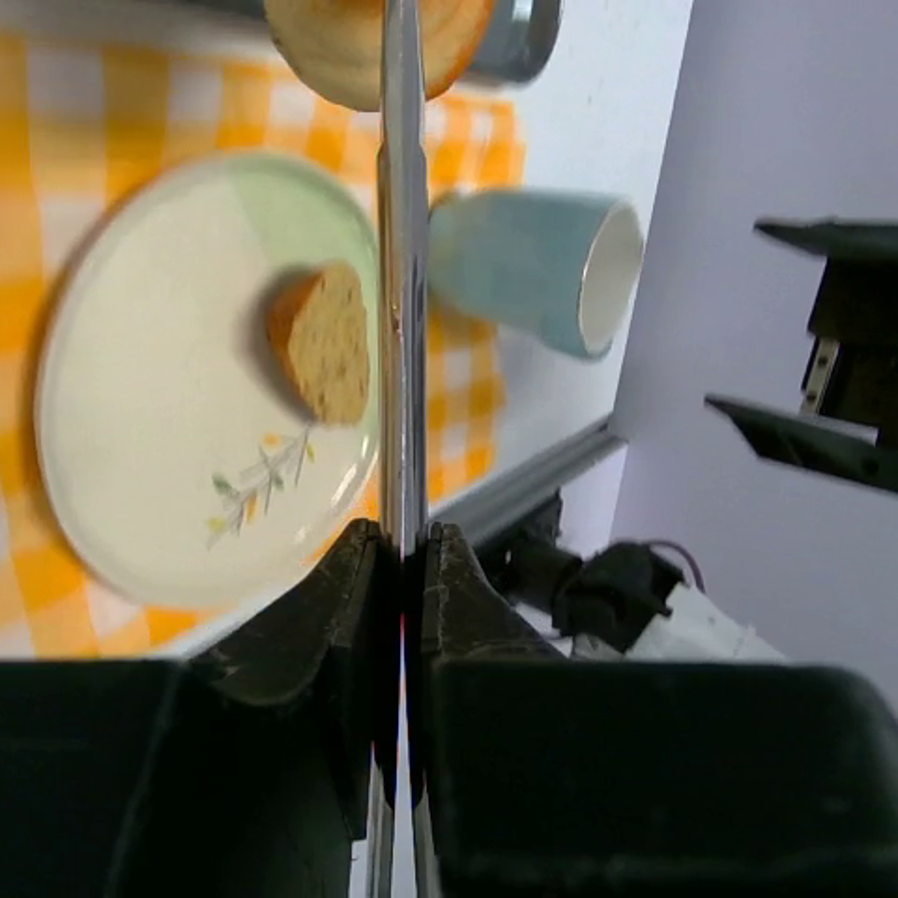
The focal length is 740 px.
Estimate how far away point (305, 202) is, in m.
0.335
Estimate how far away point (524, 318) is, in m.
0.401
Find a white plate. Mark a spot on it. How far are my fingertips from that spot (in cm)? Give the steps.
Where the fingertips would meet: pixel (408, 539), depth ≈ 14.9 cm
White plate: pixel (169, 410), depth ≈ 30.8 cm
Ahead = object depth - fingertip depth = 30.8 - 14.9 = 15.9 cm
Right of the fingertips ≈ -10.6 cm
Down from the fingertips ≈ -3.6 cm
Total distance = sqrt(ahead^2 + right^2 + down^2) = sqrt(15.9^2 + (-10.6)^2 + (-3.6)^2) = 19.4 cm
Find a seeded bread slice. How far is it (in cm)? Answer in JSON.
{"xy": [318, 317], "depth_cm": 32.2}
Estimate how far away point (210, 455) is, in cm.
33.4
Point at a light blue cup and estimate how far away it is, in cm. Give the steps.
Location: (537, 262)
Opposite edges: (529, 331), (540, 193)
Apparent span = sqrt((540 - 529)^2 + (331 - 193)^2) = 138 px
Physical span ≈ 7.4 cm
Depth = focal length * physical span / apparent span = 740 * 7.4 / 138 = 39.7 cm
